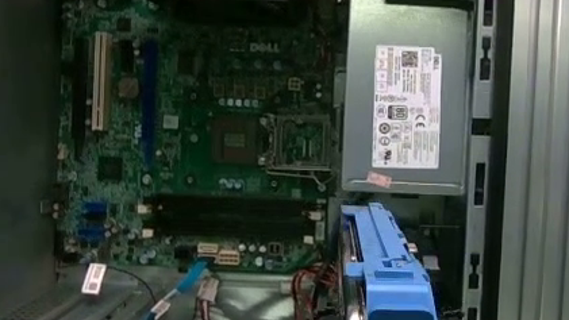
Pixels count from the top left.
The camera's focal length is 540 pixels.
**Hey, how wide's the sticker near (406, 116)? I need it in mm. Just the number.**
41

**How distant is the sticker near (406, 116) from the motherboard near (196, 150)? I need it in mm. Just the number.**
221

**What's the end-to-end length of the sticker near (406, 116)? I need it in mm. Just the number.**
76

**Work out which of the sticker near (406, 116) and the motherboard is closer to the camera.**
sticker

